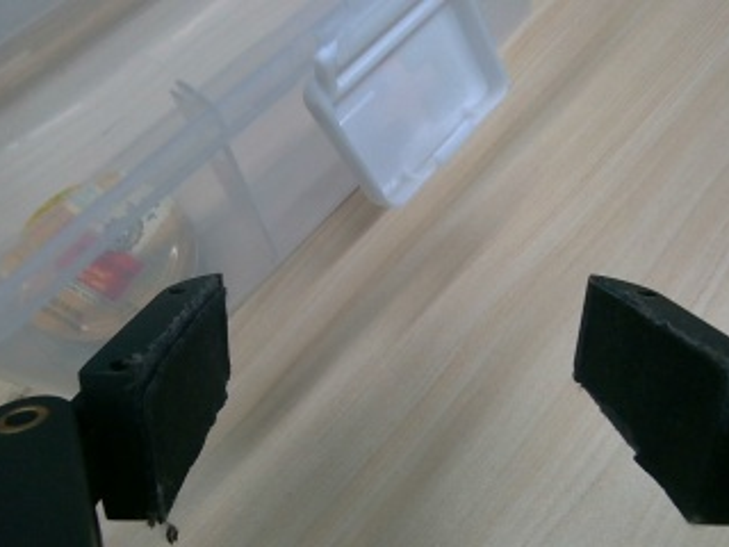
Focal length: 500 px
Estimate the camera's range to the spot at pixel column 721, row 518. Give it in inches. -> 2.8 in
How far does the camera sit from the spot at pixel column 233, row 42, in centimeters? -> 26.6 cm
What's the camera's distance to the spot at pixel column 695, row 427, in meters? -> 0.071 m
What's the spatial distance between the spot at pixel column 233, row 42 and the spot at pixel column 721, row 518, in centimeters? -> 28.1 cm
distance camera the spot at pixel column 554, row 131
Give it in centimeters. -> 23.7 cm
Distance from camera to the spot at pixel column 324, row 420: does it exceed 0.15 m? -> yep
